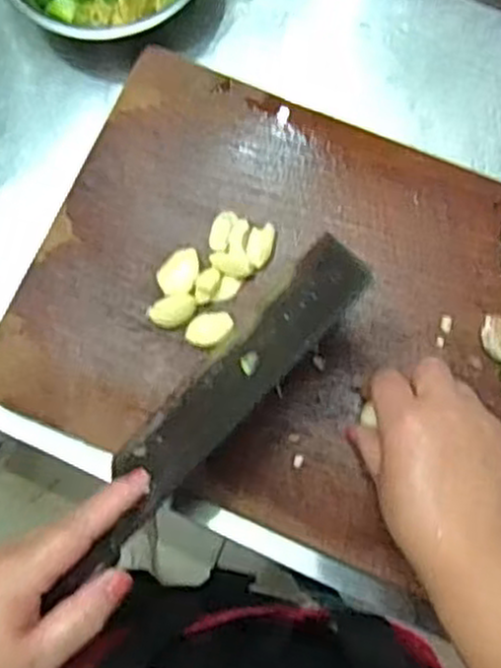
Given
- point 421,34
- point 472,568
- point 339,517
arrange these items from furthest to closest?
point 421,34
point 339,517
point 472,568

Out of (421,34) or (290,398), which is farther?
(421,34)

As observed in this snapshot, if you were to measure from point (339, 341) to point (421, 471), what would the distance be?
126 millimetres

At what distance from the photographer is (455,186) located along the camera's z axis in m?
0.525

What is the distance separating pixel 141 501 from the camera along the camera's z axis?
421 mm

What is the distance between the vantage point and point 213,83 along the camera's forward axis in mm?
549

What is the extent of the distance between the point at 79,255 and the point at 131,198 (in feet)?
0.176

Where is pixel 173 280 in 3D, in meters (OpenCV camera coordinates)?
(-0.051, -0.038, 0.519)

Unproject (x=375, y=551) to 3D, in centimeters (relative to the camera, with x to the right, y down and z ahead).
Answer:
(8.0, 13.4, 49.8)

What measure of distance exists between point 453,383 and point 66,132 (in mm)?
344

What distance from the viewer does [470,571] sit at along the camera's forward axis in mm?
388

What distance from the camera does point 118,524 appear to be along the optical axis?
0.416 meters

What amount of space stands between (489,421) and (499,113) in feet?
0.846

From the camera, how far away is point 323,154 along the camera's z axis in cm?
53.5

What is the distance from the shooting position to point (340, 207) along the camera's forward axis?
20.83 inches

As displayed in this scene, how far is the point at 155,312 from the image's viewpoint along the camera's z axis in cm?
51.9

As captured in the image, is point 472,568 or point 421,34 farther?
point 421,34

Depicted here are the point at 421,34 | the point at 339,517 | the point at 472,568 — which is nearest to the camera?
the point at 472,568

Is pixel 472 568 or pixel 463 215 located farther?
pixel 463 215

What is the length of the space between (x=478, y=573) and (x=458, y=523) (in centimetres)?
2.6

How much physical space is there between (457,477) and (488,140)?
27.7cm

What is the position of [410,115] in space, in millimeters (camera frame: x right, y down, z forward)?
(125, -171, 575)

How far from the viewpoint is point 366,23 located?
0.586m
